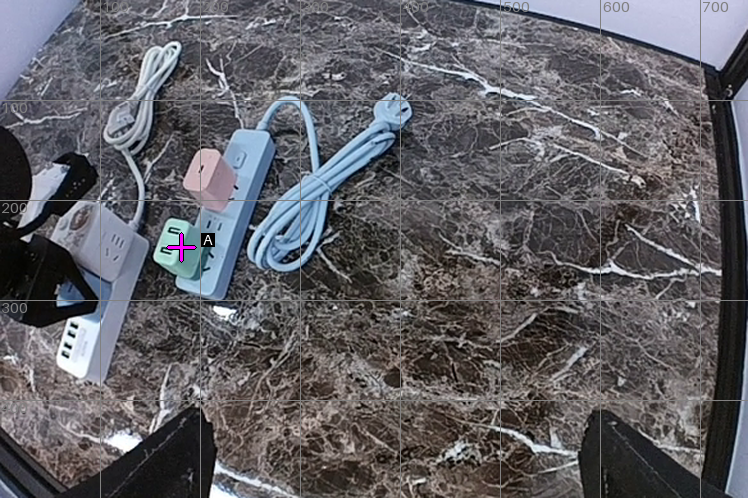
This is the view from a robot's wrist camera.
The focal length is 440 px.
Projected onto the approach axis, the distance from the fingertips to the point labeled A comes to 22.0 cm.
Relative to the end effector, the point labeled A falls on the left.
